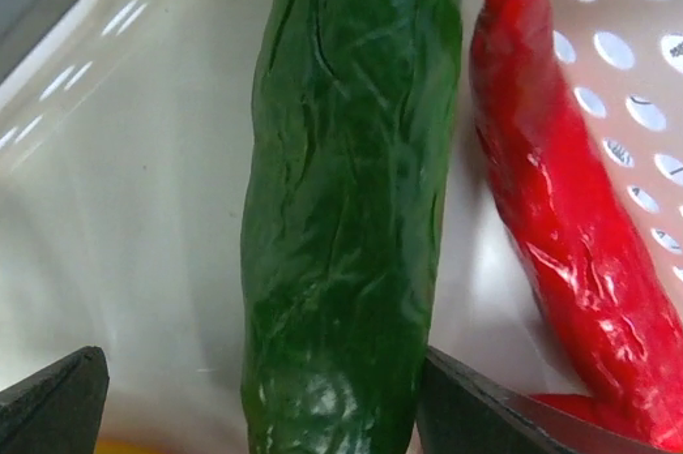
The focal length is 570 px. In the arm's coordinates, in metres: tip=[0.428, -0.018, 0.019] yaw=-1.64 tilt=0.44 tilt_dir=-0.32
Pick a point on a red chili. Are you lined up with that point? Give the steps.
Red chili: pixel (609, 312)
Where the gripper would land: (255, 356)
Offset right in the image ≈ 0.088 m
Offset up in the image ≈ 0.013 m
Image right, in the arm's axes = (cos(yaw), sin(yaw)) = (cos(-1.64), sin(-1.64)) = (-0.069, -0.998)
Image up, in the arm's axes = (-sin(yaw), cos(yaw)) = (0.998, -0.069)
Move = offset right * image right + offset up * image up = 0.088 * (-0.069, -0.998) + 0.013 * (0.998, -0.069) = (0.007, -0.089) m
Target = tip + move = (0.428, -0.018) + (0.007, -0.089) = (0.435, -0.107) m
Distance to move = sqrt(0.007^2 + (-0.089)^2) = 0.089 m
Lined up (within 0.02 m)? 0.089 >= 0.02, so no
